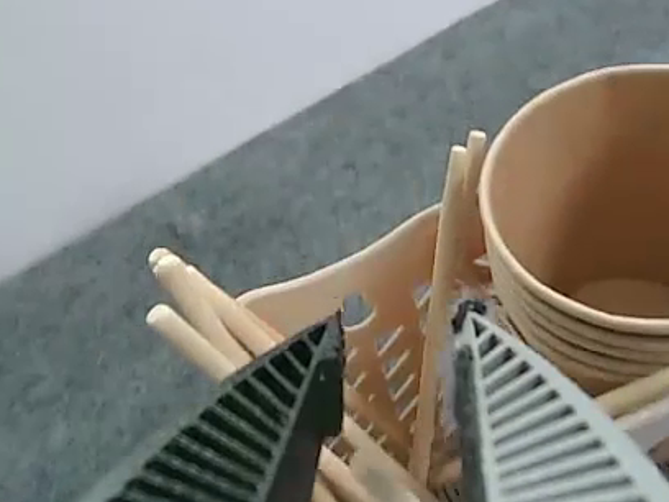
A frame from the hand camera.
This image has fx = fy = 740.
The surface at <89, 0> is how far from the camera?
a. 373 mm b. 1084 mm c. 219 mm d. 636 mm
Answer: a. 373 mm
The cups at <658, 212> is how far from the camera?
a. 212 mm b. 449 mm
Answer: a. 212 mm
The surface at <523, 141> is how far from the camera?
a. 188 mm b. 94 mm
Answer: a. 188 mm
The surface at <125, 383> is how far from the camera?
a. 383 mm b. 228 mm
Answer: a. 383 mm
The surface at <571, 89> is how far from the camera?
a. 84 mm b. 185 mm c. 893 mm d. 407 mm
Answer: b. 185 mm
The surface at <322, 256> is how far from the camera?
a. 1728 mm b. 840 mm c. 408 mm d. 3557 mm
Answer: c. 408 mm
